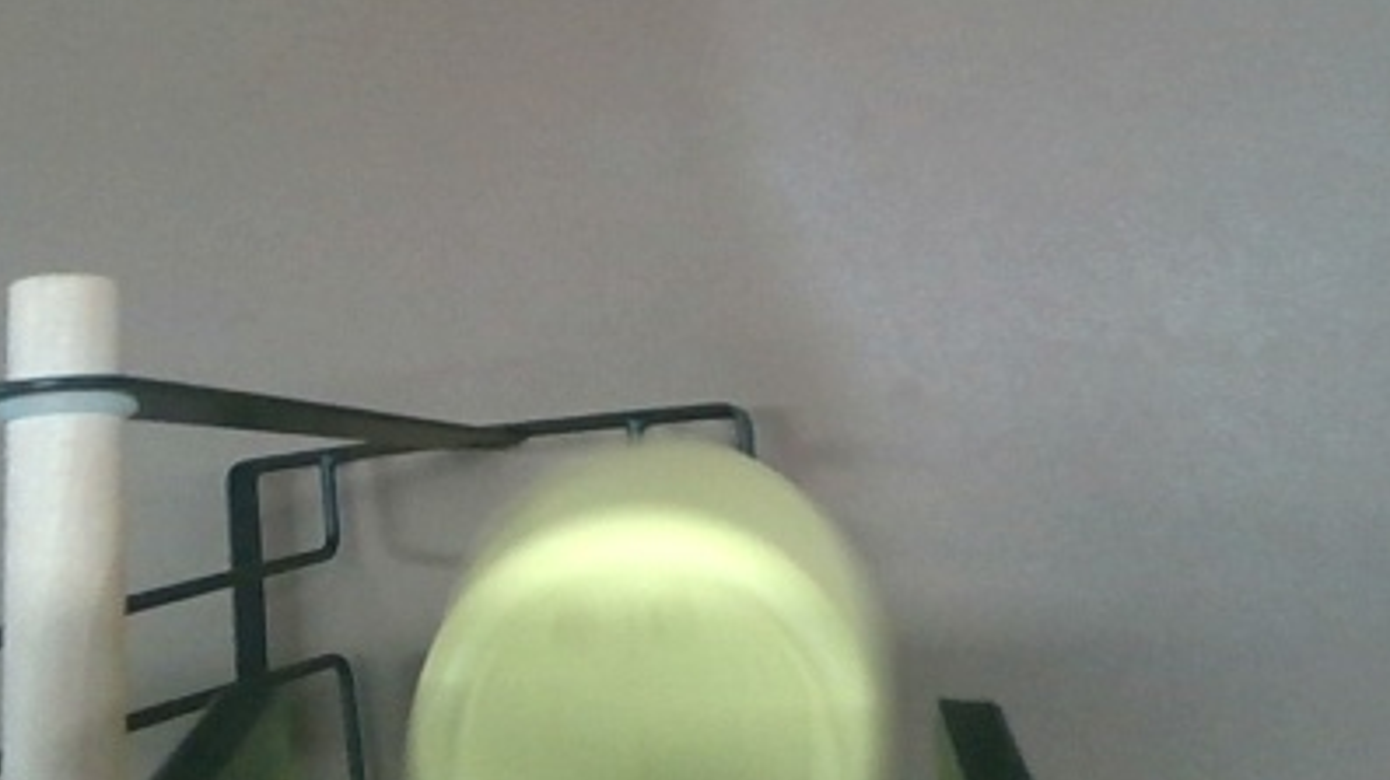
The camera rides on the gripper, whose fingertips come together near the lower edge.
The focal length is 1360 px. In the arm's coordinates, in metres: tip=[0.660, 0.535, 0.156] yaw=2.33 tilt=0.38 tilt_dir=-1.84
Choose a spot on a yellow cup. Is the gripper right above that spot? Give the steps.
Yellow cup: at (642, 743)
Where the gripper would land: (619, 749)
Error right in the image ~ 0.004 m
Error up in the image ~ 0.002 m
Image right, in the arm's axes = (cos(yaw), sin(yaw)) = (cos(2.33), sin(2.33)) = (-0.688, 0.725)
Image up, in the arm's axes = (-sin(yaw), cos(yaw)) = (-0.725, -0.688)
Move = error right * image right + error up * image up = 0.004 * (-0.688, 0.725) + 0.002 * (-0.725, -0.688) = (-0.004, 0.002) m
Target = tip + move = (0.660, 0.535) + (-0.004, 0.002) = (0.656, 0.537) m
Length of the move = sqrt((-0.004)**2 + 0.002**2) = 0.004 m
Lined up (within 0.02 m)? 0.004 < 0.02, so yes
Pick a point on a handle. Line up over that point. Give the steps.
Handle: at (57, 529)
Where the gripper would land: (619, 749)
Error right in the image ~ -0.064 m
Error up in the image ~ 0.027 m
Image right, in the arm's axes = (cos(yaw), sin(yaw)) = (cos(2.33), sin(2.33)) = (-0.688, 0.725)
Image up, in the arm's axes = (-sin(yaw), cos(yaw)) = (-0.725, -0.688)
Move = error right * image right + error up * image up = -0.064 * (-0.688, 0.725) + 0.027 * (-0.725, -0.688) = (0.024, -0.065) m
Target = tip + move = (0.660, 0.535) + (0.024, -0.065) = (0.684, 0.470) m
Length of the move = sqrt(0.024**2 + (-0.065)**2) = 0.069 m
Already lined up (within 0.02 m)? 0.069 >= 0.02, so no
